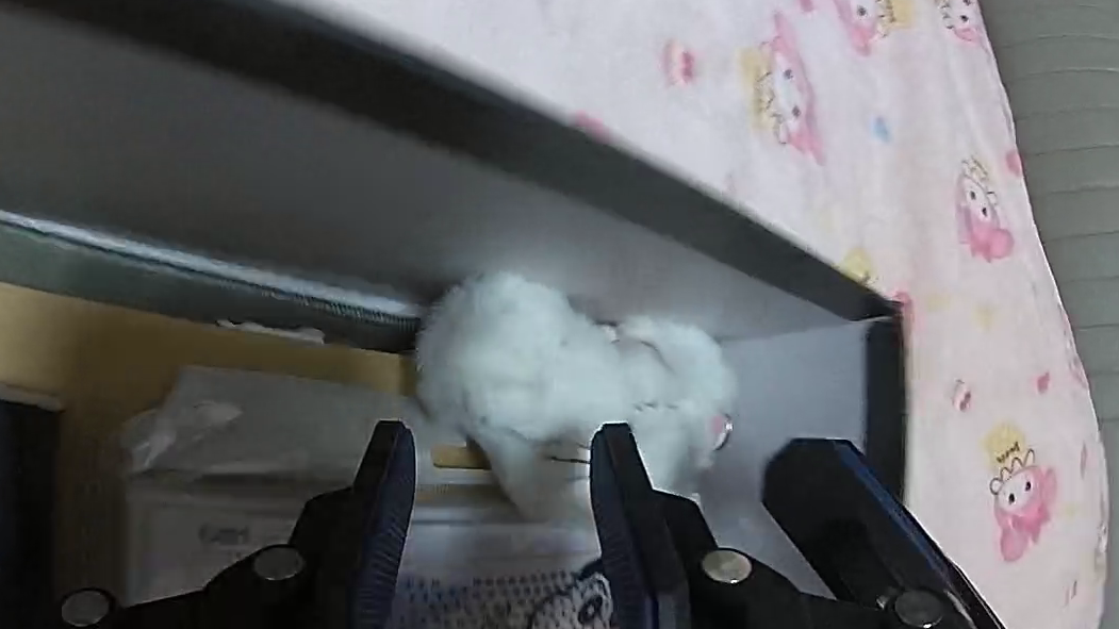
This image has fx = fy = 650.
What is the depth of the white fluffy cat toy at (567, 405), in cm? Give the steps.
True size ~ 5.1 cm
Endpoints: (536, 518), (593, 316)
Size in the image = sqrt((593 - 536)**2 + (518 - 316)**2) = 210 px
Depth = focal length * true size / size in the image = 650 * 5.1 / 210 = 15.8 cm
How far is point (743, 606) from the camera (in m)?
0.069
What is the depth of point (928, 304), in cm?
36.0
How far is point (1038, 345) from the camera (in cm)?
37.0
